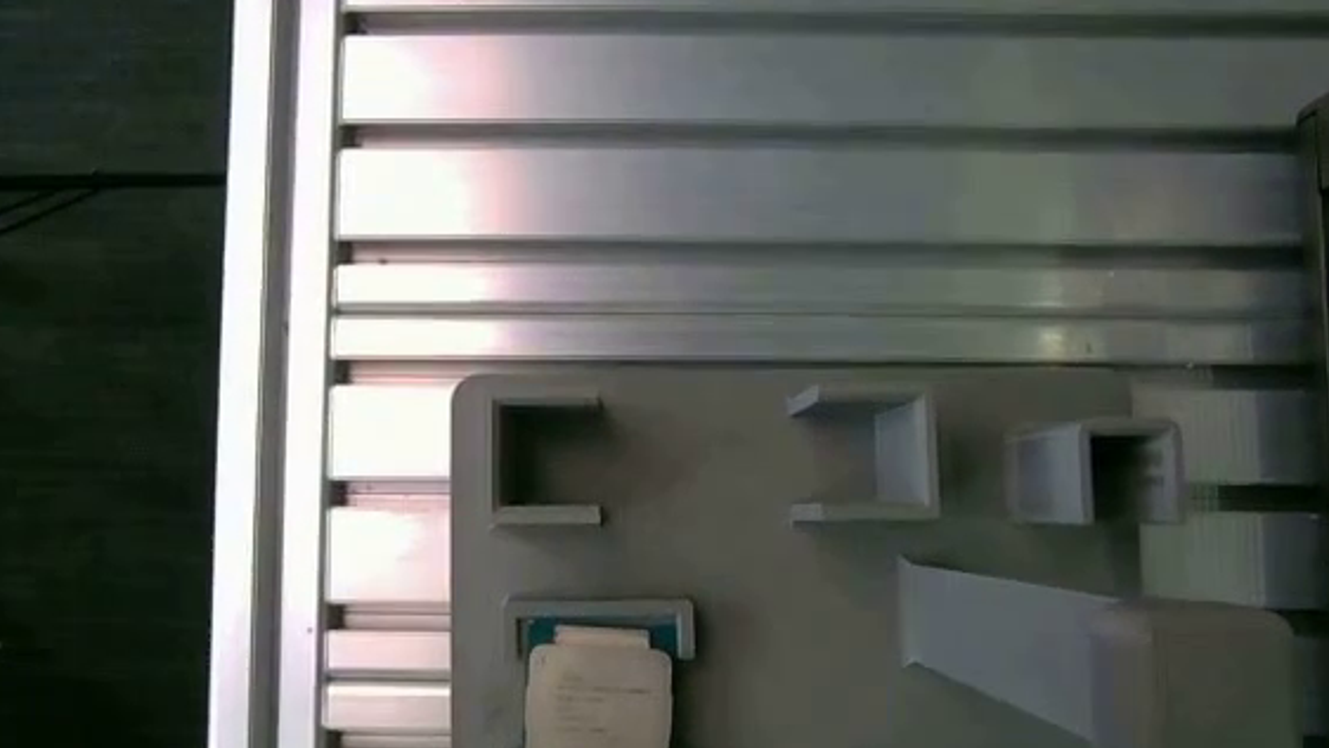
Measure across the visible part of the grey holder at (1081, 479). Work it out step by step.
Real size ≈ 4.9 cm
Edges: (1006, 474), (1181, 469)
Size in pixels = √((1181 − 1006)² + (474 − 469)²) = 175 px
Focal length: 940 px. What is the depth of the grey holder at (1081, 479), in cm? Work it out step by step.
Distance from the camera = focal length × real size / size in pixels = 940 × 4.9 / 175 = 26.3 cm
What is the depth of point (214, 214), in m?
1.183
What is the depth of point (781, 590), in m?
0.295
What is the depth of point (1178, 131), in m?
0.311
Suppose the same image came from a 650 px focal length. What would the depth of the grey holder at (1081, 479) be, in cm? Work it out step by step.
Distance from the camera = focal length × real size / size in pixels = 650 × 4.9 / 175 = 18.2 cm
